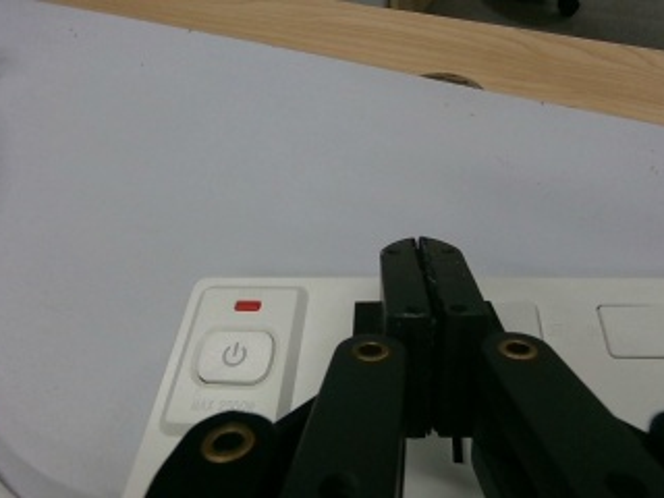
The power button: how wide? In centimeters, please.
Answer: 1.3 centimetres.
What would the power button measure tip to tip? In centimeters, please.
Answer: 1.8 centimetres.
